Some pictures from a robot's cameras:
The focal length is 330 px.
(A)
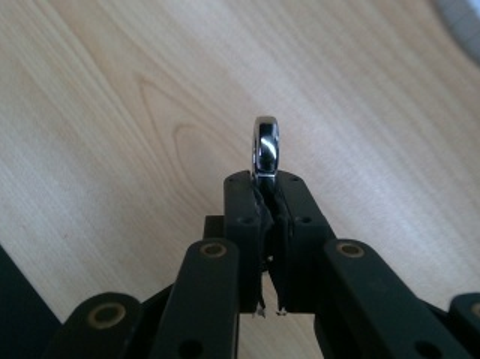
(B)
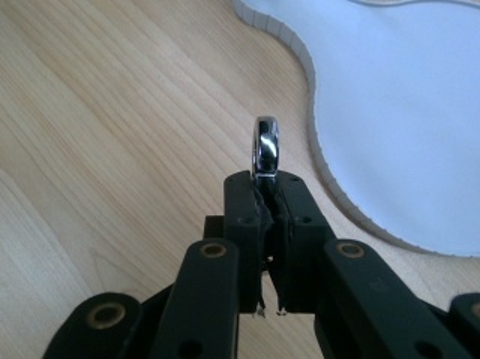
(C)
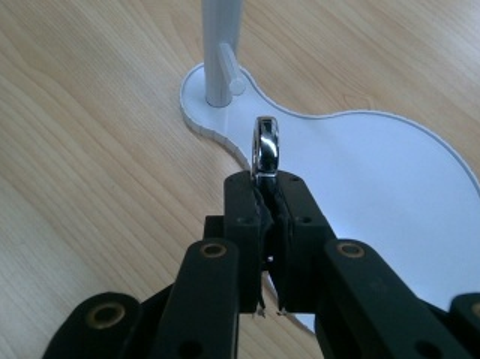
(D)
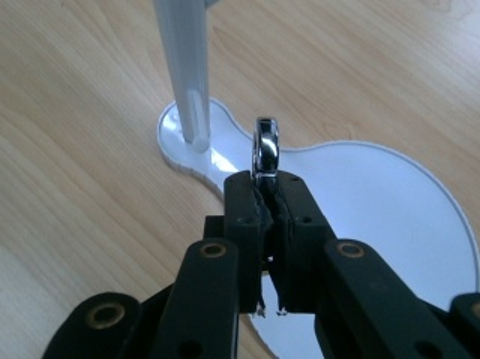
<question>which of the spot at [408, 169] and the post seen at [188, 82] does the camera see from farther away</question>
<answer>spot at [408, 169]</answer>
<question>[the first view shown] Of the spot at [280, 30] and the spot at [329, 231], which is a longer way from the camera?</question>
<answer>spot at [280, 30]</answer>
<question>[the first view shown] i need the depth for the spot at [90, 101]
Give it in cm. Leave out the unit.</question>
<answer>15</answer>
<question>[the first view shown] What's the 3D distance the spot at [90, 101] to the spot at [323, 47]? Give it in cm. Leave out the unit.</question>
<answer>11</answer>
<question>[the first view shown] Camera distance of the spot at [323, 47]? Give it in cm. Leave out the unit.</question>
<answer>16</answer>
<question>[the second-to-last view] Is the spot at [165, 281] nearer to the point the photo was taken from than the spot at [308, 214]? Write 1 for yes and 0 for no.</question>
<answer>0</answer>
